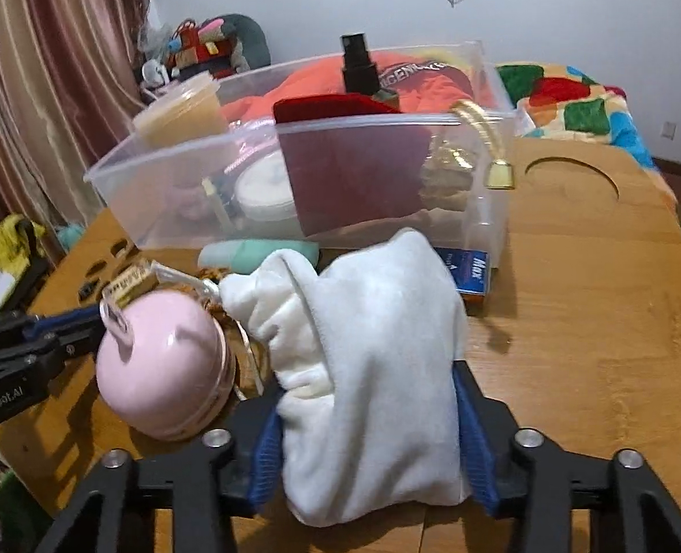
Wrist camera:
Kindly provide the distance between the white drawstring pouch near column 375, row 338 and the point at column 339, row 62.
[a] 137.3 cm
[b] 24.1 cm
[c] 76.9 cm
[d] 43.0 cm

b

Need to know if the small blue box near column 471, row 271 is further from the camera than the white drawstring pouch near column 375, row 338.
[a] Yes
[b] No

a

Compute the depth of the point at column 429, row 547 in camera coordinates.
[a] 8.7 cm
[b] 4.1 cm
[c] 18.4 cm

a

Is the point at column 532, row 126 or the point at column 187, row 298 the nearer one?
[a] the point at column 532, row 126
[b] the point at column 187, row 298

b

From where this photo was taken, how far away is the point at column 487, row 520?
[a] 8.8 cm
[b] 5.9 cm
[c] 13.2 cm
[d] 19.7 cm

a

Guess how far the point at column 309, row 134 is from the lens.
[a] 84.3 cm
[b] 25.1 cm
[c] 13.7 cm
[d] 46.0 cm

c

